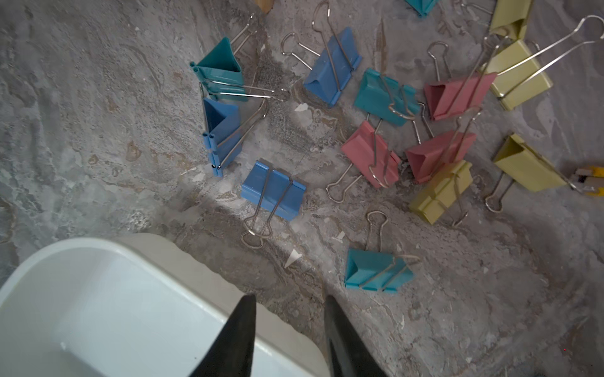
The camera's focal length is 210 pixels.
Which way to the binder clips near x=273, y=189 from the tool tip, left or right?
Looks like left.
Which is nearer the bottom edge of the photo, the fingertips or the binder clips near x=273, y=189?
The fingertips are closer to the bottom edge than the binder clips near x=273, y=189.
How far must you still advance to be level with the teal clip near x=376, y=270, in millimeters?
The teal clip near x=376, y=270 is 69 mm ahead.
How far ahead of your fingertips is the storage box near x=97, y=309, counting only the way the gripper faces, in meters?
Approximately 0.053 m.
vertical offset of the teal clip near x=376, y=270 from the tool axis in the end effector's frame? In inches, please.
For the arm to point straight at the teal clip near x=376, y=270, its up/down shift in the gripper frame is 2.1 in down.
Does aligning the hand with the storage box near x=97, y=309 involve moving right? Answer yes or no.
no
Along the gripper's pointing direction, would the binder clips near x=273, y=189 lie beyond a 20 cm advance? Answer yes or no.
no
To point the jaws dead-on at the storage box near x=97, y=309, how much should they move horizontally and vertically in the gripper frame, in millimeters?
It's 165 mm to the left and 81 mm down in the gripper's frame.
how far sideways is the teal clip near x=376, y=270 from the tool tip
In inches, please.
It's 2.8 in to the right.
